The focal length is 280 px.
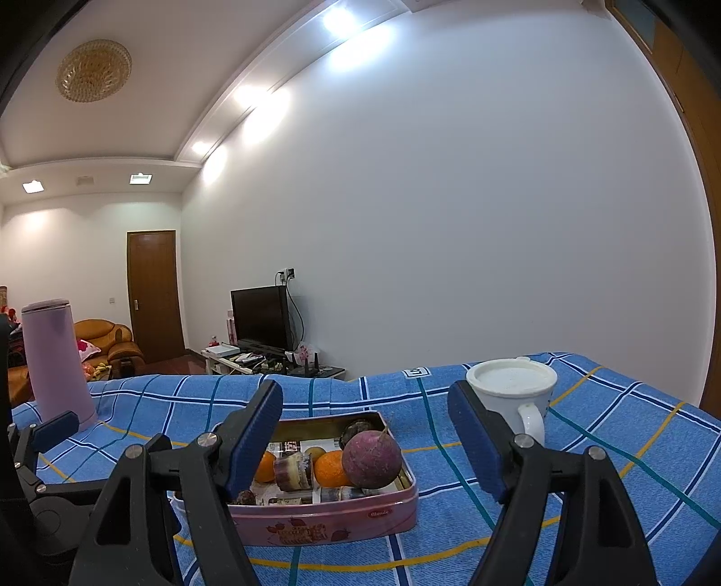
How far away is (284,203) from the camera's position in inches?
74.85

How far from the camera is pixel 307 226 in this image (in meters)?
1.762

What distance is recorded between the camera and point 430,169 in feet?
3.882

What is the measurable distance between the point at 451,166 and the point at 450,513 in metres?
1.299

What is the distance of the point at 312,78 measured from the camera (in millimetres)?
1580

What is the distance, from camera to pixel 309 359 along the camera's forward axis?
5.519 feet

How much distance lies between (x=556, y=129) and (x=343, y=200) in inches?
48.24

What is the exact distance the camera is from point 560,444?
22.6 cm

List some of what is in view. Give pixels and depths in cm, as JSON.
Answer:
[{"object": "pink tin", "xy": [325, 523], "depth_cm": 16.7}, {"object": "white mug", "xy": [512, 397], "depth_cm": 22.6}]

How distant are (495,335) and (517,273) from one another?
0.285 metres

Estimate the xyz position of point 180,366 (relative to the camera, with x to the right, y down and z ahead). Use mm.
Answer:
(-2597, 792, 3262)

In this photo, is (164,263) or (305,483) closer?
(305,483)

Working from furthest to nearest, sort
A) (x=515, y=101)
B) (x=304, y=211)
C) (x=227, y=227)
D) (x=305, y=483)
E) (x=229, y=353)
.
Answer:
(x=227, y=227), (x=229, y=353), (x=304, y=211), (x=515, y=101), (x=305, y=483)

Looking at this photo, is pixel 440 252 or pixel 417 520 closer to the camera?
pixel 417 520

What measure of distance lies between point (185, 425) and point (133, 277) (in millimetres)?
4388

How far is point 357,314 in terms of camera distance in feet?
5.199

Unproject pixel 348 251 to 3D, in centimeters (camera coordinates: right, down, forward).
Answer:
(-8.9, -34.2, 157.4)

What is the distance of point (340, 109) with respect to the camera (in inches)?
57.19
